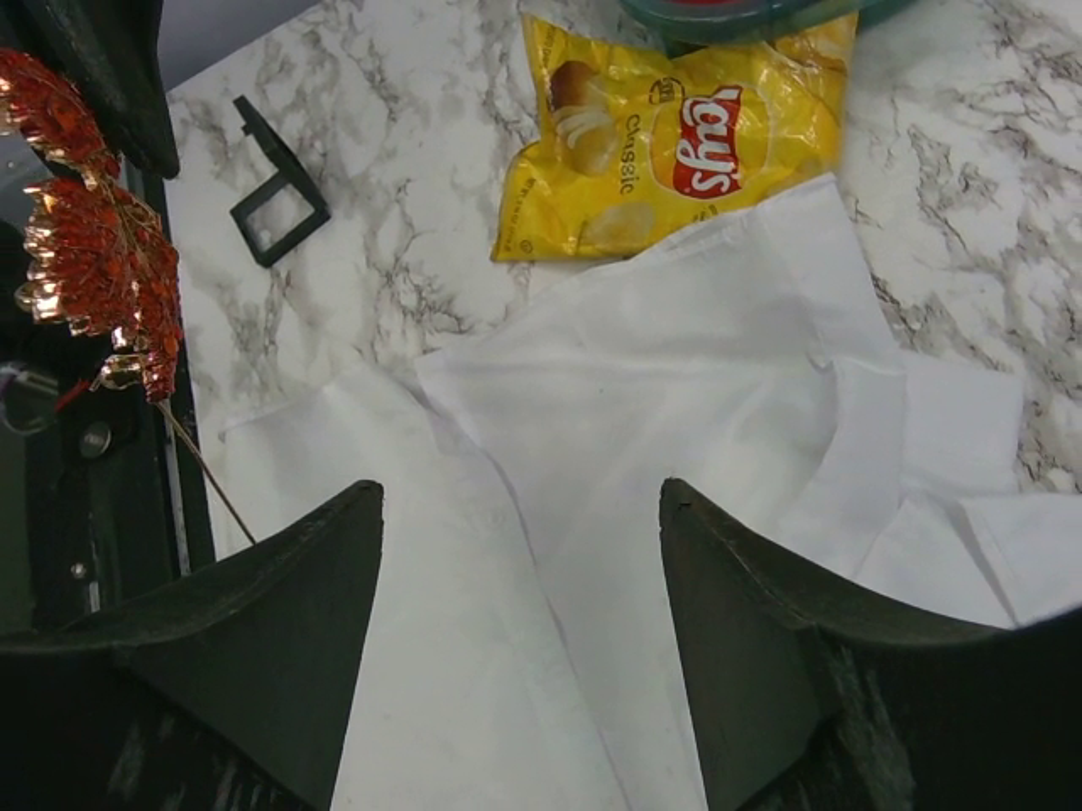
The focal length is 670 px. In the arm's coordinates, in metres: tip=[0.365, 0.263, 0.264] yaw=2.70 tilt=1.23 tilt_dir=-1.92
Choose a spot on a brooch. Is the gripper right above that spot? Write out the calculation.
Brooch: at (100, 245)
Spot straight below the gripper: (648, 587)
Error right in the image: about -0.025 m
Error up in the image: about 0.013 m
Image right, in the arm's axes = (cos(yaw), sin(yaw)) = (cos(2.70), sin(2.70)) = (-0.904, 0.427)
Image up, in the arm's axes = (-sin(yaw), cos(yaw)) = (-0.427, -0.904)
Move = error right * image right + error up * image up = -0.025 * (-0.904, 0.427) + 0.013 * (-0.427, -0.904) = (0.017, -0.022) m
Target = tip + move = (0.365, 0.263) + (0.017, -0.022) = (0.382, 0.241) m
Distance to move = sqrt(0.017^2 + (-0.022)^2) = 0.028 m
Lined up (within 0.02 m)? 0.028 >= 0.02, so no
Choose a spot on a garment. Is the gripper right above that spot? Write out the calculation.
Garment: at (677, 424)
Spot straight below the gripper: (648, 587)
Error right in the image: about 0.022 m
Error up in the image: about 0.092 m
Image right, in the arm's axes = (cos(yaw), sin(yaw)) = (cos(2.70), sin(2.70)) = (-0.904, 0.427)
Image up, in the arm's axes = (-sin(yaw), cos(yaw)) = (-0.427, -0.904)
Move = error right * image right + error up * image up = 0.022 * (-0.904, 0.427) + 0.092 * (-0.427, -0.904) = (-0.059, -0.074) m
Target = tip + move = (0.365, 0.263) + (-0.059, -0.074) = (0.306, 0.189) m
Distance to move = sqrt((-0.059)^2 + (-0.074)^2) = 0.095 m
Lined up (within 0.02 m)? 0.095 >= 0.02, so no
